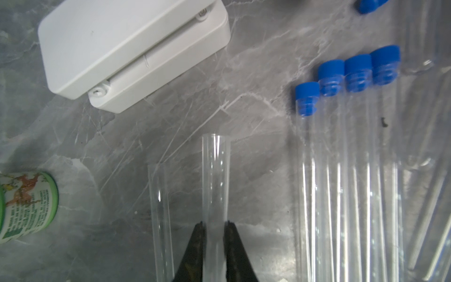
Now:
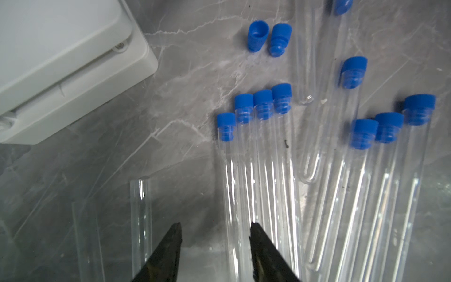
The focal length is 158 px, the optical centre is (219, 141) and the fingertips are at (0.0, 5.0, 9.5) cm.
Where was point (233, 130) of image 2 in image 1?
[316, 102]
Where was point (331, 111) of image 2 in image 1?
out of view
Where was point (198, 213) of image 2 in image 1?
[266, 191]
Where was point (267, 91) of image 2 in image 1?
[365, 56]
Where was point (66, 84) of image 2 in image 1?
[151, 54]
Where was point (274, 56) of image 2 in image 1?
[371, 17]
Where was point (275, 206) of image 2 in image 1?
[363, 195]
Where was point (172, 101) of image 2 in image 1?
[243, 73]
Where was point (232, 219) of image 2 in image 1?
[307, 203]
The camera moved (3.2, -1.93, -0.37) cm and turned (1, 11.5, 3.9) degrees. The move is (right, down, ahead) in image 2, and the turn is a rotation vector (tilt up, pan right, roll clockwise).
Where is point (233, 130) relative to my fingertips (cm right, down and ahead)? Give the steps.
In image 1: (316, 102)
Lens distortion: small
Corrected for the turn = (316, 102) rotated by (-1, -11.5, -3.9) degrees = (274, 103)
Disparity in x = 274 - 233 = 41 px
Pixels from centre = 274 - 219 = 55 px
Depth = (focal length · move right - pixels from centre · move ahead) / disparity = (158 · 3.2 - 55 · (-0.37)) / 41 = (505.6 - (-20.35)) / 41 = 525.95 / 41 = 12.8 cm
Right of the camera = (x - centre x) · depth / focal length = (233 - 219) · 12.8 / 158 = 1.1 cm
Down from the camera = (y - centre y) · depth / focal length = (130 - 141) · 12.8 / 158 = -0.9 cm
Offset = (right, down, depth) - fingertips = (1.1, -0.9, 12.8) - (0.0, 5.0, 9.5) = (1.1, -5.9, 3.3) cm
Between the fingers? no
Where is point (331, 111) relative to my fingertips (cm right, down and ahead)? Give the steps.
In image 1: out of view, so can't triangulate
Estimated depth ≈ 13.3 cm
Right of the camera = (x - centre x) · depth / focal length = (331 - 219) · 13.3 / 158 = 9.4 cm
Down from the camera = (y - centre y) · depth / focal length = (111 - 141) · 13.3 / 158 = -2.5 cm
Offset = (right, down, depth) - fingertips = (9.4, -2.5, 13.3) - (0.0, 5.0, 9.5) = (9.4, -7.5, 3.8) cm
Between the fingers? no
